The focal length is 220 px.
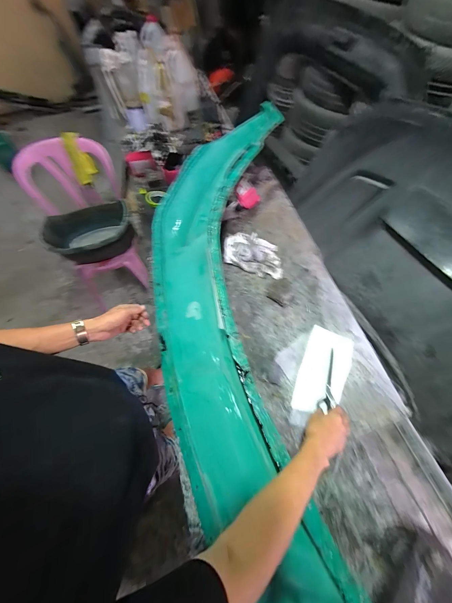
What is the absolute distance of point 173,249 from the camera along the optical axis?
0.837 metres

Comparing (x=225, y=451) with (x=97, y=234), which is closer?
(x=225, y=451)

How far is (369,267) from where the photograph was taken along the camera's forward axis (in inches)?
51.25

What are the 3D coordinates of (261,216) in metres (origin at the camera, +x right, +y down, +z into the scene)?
(0.161, -0.379, 0.992)

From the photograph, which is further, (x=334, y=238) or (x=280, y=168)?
(x=280, y=168)

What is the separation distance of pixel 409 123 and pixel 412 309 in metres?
0.882

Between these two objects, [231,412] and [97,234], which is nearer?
[231,412]

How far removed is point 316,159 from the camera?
1402mm

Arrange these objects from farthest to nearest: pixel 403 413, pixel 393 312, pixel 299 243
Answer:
pixel 393 312
pixel 299 243
pixel 403 413

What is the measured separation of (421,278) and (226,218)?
1.027m

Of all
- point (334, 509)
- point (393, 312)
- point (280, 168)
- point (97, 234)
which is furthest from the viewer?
point (280, 168)

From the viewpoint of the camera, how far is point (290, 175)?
1985mm

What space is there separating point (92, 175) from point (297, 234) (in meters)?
1.119

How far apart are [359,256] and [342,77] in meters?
1.330

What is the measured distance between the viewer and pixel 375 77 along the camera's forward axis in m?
1.415

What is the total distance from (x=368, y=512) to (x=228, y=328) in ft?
1.754

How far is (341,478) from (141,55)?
6.650 feet

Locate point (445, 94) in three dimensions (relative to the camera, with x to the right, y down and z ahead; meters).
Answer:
(1.147, -1.085, 1.147)

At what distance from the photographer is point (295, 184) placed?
1.545 metres

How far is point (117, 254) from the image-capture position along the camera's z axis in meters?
1.310

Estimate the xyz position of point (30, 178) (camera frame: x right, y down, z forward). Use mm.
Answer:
(-1032, -651, 1204)

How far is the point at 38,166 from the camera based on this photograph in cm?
114.3

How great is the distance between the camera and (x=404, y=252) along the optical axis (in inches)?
45.85
